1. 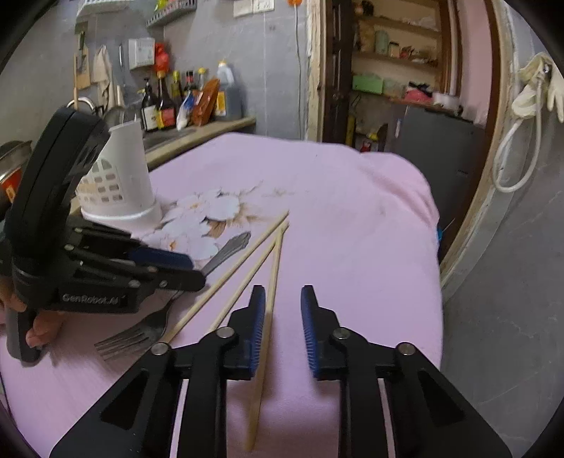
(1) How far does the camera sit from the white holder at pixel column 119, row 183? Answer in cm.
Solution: 19.0
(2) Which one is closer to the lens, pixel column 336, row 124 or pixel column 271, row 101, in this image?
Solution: pixel column 271, row 101
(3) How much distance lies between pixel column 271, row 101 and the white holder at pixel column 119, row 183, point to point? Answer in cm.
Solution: 68.7
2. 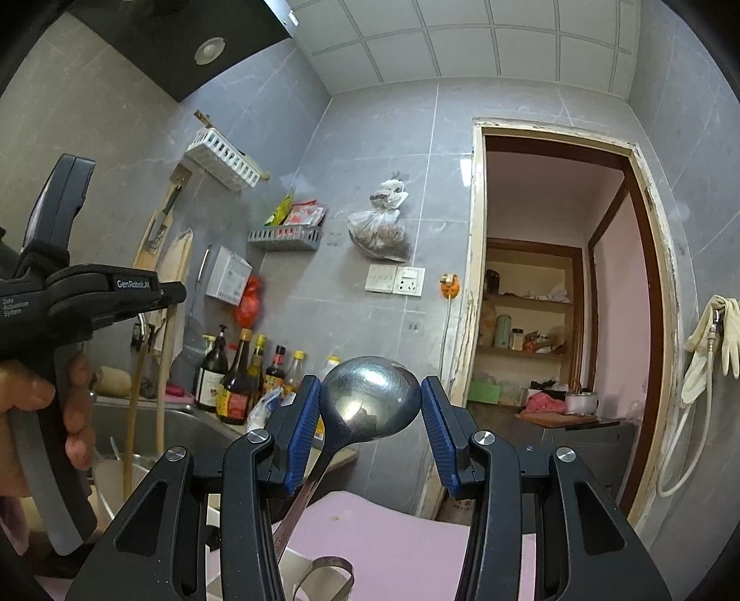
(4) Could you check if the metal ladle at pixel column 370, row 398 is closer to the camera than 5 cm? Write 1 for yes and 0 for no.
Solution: 0
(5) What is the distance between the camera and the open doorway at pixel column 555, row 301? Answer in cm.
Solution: 172.7
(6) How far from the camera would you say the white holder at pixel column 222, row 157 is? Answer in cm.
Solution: 65.2
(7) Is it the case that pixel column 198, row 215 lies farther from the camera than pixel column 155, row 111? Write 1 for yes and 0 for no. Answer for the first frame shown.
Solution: 0
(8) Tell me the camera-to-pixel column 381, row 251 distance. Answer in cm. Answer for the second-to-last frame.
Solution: 19.2
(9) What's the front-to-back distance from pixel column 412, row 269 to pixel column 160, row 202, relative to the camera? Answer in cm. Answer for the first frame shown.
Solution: 10.7
